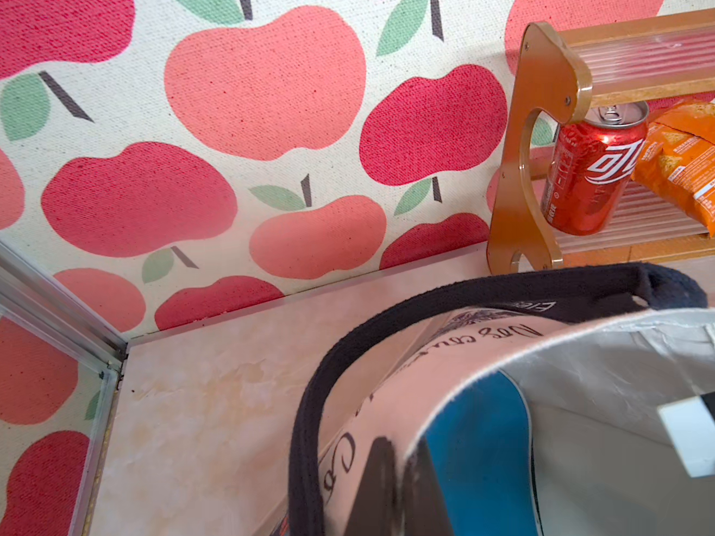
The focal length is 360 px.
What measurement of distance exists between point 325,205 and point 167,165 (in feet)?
0.570

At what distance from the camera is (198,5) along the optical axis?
297 mm

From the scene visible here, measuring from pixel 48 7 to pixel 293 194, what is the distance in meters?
0.243

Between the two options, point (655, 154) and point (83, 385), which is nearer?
point (655, 154)

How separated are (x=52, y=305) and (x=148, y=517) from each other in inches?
9.86

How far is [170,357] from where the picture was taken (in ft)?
1.710

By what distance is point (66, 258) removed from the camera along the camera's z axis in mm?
451

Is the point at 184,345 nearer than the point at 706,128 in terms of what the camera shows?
No

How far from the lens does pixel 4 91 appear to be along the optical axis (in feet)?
1.048

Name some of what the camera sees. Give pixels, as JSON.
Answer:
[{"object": "navy handle", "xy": [439, 309]}]

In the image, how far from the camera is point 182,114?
0.357 metres

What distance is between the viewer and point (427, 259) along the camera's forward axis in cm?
55.4

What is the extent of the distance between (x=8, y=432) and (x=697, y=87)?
680 millimetres

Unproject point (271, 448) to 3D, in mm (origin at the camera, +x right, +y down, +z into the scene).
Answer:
(-93, 187, 431)

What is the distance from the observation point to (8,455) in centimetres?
41.8

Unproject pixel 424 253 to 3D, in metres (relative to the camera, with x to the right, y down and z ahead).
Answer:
(0.108, -0.022, 0.567)

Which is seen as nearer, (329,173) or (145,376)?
(329,173)

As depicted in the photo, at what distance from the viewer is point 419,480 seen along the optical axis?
0.078 metres
